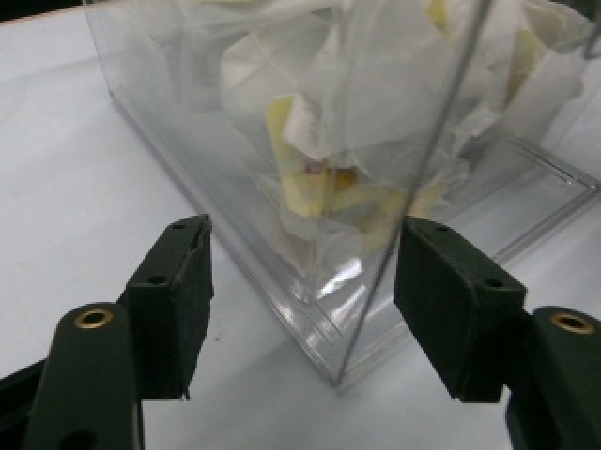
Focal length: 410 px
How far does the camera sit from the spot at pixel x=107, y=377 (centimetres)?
5.1
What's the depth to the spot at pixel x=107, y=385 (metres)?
0.050
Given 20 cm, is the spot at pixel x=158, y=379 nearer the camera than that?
Yes
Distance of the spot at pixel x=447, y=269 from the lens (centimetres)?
8.2
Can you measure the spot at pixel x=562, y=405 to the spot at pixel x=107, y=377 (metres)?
0.060
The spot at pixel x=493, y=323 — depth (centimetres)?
7.4
